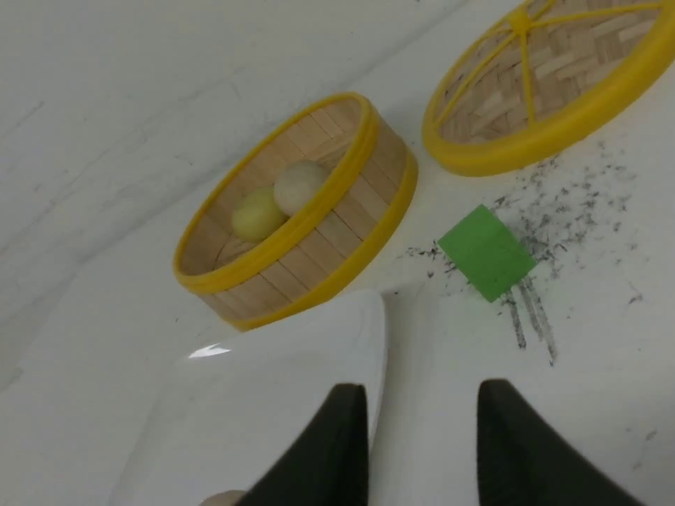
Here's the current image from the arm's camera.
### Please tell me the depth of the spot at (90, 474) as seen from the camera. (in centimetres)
approx. 56.5 centimetres

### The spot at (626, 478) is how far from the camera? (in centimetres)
approx. 23.4 centimetres

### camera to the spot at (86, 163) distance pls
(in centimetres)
approx. 101.0 centimetres

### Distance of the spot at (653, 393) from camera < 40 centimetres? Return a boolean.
true

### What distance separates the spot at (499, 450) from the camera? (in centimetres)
approx. 9.2 centimetres

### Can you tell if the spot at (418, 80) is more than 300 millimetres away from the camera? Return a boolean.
true

